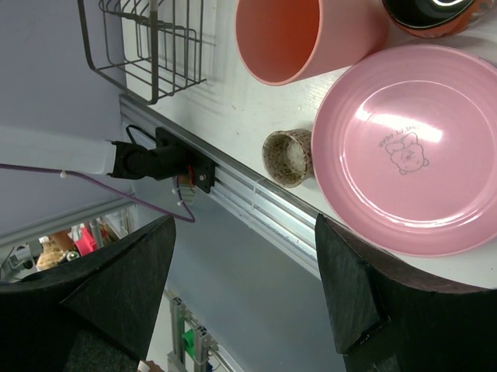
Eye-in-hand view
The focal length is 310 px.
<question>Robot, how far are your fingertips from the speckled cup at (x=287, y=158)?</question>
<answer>around 27.7 centimeters</answer>
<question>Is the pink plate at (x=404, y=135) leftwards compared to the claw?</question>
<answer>no</answer>
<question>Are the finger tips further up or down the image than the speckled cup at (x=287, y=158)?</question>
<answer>down</answer>
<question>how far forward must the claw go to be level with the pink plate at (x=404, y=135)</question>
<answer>around 14.9 centimeters</answer>
